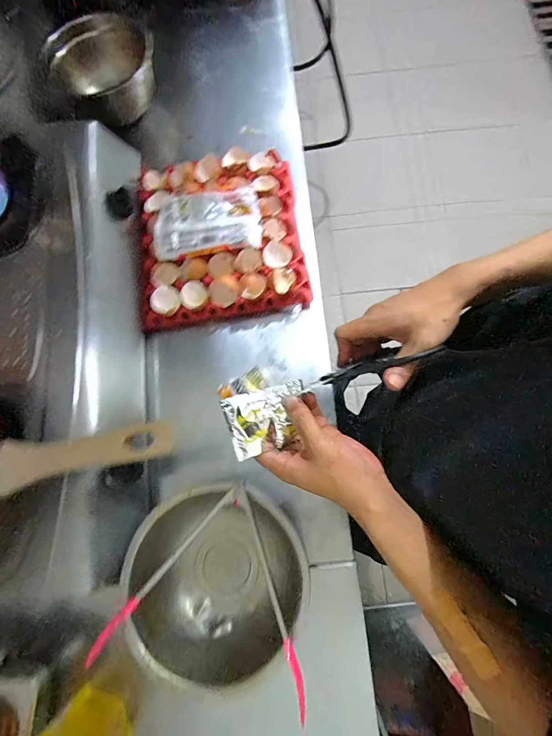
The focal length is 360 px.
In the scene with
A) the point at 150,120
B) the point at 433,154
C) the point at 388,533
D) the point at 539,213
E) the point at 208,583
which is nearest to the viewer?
the point at 388,533

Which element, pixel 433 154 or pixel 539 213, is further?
pixel 433 154

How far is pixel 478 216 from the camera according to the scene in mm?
1505

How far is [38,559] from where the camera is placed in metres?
0.437

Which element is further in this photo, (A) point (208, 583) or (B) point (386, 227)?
(B) point (386, 227)

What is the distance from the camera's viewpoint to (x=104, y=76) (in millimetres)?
682

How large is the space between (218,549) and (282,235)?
1.622 ft

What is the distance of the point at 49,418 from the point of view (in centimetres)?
48.3

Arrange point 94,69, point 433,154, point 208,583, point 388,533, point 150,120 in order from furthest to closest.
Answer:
point 433,154
point 150,120
point 94,69
point 208,583
point 388,533

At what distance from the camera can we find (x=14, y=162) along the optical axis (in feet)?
1.869

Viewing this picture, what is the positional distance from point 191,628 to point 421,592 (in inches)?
12.79

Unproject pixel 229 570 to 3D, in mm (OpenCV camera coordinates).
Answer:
(-67, 290, 518)

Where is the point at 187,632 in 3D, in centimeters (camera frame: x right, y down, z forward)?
(-11.5, 34.5, 47.2)

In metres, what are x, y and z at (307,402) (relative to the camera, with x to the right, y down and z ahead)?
(0.033, 0.036, 0.378)

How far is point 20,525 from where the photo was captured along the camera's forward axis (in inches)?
17.13

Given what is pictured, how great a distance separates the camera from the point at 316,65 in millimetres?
1337

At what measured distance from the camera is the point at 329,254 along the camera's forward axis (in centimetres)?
153.0

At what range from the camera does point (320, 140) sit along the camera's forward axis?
1.546 m

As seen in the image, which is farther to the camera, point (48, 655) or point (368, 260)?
point (368, 260)

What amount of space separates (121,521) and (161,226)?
0.434m

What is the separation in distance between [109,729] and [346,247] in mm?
1536

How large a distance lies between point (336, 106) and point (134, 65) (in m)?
0.997

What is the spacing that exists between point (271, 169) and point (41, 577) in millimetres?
679
